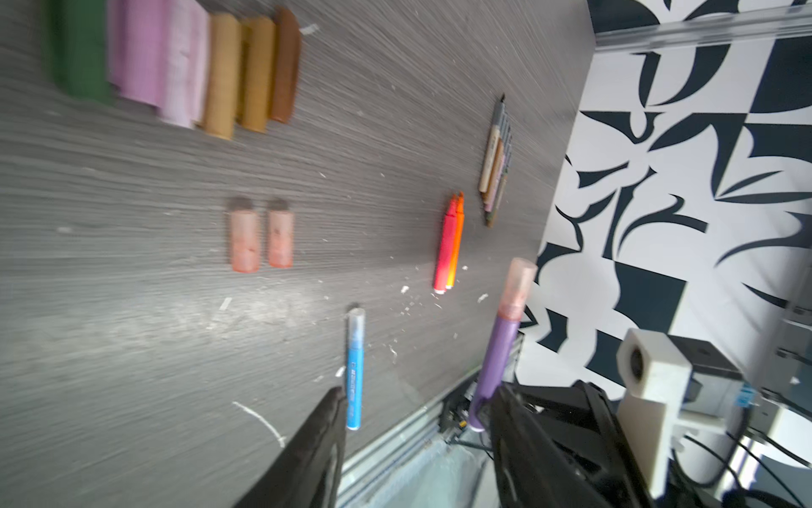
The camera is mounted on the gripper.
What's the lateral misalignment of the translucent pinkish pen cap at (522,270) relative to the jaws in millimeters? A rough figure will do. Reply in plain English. It's 65 mm right.
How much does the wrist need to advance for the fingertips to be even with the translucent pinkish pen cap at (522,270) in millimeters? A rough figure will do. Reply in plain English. The translucent pinkish pen cap at (522,270): 81 mm.
